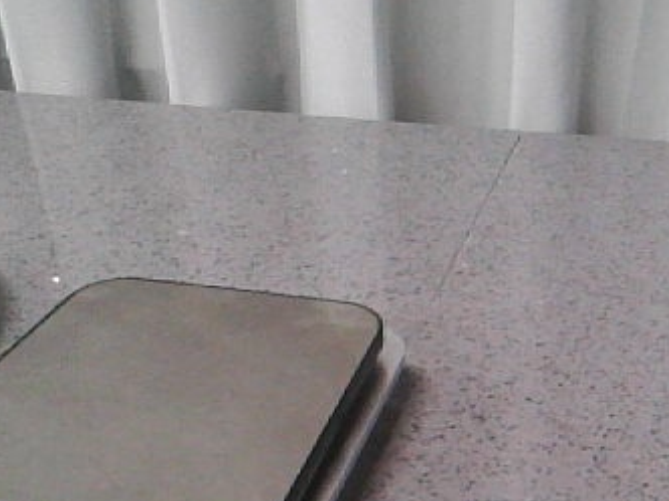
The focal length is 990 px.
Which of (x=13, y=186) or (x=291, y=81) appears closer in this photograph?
(x=13, y=186)

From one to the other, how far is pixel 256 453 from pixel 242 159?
1.183 feet

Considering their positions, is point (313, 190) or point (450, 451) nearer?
point (450, 451)

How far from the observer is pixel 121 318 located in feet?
1.347

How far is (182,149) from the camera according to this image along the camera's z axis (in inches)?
26.92

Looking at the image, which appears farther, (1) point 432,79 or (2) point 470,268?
(1) point 432,79

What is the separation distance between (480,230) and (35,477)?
298 mm

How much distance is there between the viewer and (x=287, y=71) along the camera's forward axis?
0.769 metres

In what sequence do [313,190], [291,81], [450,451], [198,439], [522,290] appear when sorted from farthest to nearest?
[291,81]
[313,190]
[522,290]
[450,451]
[198,439]

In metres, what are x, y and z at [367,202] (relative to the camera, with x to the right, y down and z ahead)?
(0.020, -0.029, 0.593)

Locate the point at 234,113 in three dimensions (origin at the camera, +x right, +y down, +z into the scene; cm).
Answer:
(-7.2, -10.0, 74.5)

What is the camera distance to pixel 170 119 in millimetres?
738

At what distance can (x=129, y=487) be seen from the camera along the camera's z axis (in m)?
0.316

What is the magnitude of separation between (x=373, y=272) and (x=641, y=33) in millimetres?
287

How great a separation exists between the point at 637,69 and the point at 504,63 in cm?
9.2

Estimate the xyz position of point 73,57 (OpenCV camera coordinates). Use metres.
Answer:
(-0.198, -0.147, 0.796)

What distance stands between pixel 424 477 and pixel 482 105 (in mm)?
404

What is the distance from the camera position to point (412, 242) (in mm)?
541

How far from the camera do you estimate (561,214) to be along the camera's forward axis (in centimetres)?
56.1

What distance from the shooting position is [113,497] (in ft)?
1.027

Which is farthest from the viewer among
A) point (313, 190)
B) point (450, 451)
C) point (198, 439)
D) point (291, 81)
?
point (291, 81)

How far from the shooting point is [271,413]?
347mm

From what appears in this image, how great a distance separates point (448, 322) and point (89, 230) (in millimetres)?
227
